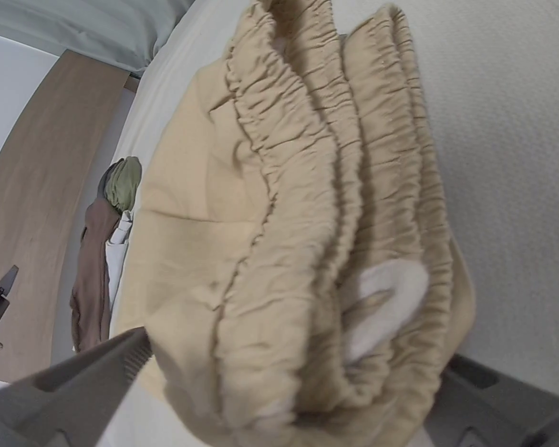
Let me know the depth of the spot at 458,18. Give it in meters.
The spot at 458,18 is at a depth of 0.069 meters.

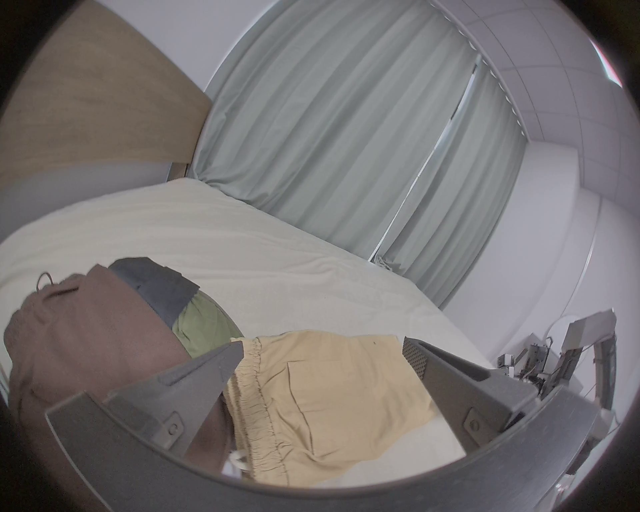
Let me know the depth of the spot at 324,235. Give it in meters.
The spot at 324,235 is at a depth of 1.228 meters.

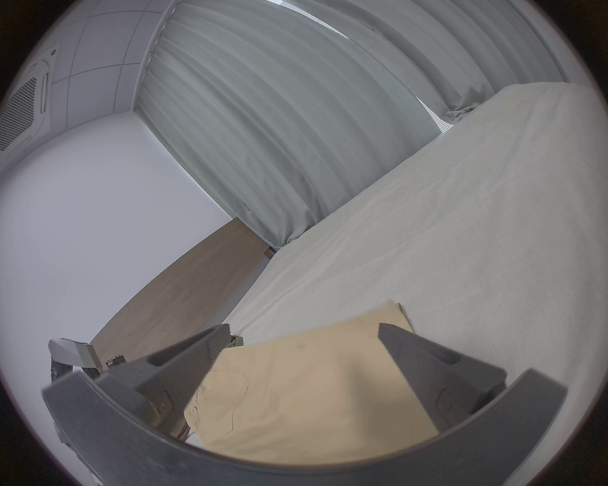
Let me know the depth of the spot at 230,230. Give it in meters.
The spot at 230,230 is at a depth of 1.251 meters.

